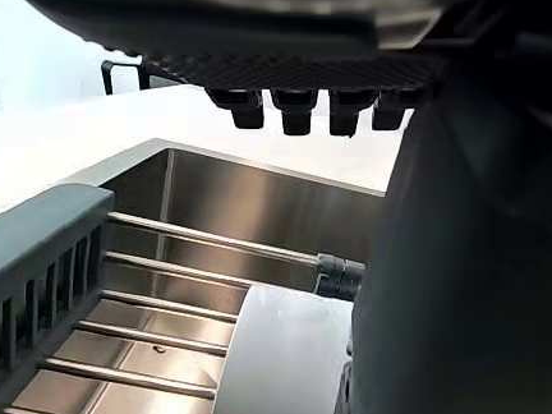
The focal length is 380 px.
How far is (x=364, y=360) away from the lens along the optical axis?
0.231ft

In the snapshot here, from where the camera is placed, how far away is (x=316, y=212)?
40.6cm

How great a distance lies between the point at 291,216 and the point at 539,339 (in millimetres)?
367

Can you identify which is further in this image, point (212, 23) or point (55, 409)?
point (55, 409)

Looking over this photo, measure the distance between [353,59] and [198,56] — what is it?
23 mm

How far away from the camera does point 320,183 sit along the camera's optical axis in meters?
0.400

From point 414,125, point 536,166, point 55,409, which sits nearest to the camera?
point 536,166

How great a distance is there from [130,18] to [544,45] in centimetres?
5.1

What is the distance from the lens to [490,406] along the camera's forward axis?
0.051 m

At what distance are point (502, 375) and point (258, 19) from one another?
0.056m

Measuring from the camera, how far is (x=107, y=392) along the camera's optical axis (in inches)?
7.51

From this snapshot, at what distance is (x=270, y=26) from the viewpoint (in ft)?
0.158

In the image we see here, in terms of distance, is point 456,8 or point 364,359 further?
point 364,359

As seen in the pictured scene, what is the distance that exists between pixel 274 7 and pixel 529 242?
0.041 m

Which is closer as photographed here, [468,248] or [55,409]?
[468,248]

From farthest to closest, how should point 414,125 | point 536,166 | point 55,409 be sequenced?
point 55,409
point 414,125
point 536,166

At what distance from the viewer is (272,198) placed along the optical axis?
409 mm

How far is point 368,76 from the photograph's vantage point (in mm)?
60

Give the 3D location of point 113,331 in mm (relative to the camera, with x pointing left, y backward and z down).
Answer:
(89, -223, 69)

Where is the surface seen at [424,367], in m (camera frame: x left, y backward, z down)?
(-0.022, -0.055, 0.024)

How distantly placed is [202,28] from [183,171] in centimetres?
36.7

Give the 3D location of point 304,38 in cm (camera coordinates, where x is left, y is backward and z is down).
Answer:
(-0.4, -4.9, -2.2)

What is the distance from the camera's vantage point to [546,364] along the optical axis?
46 mm
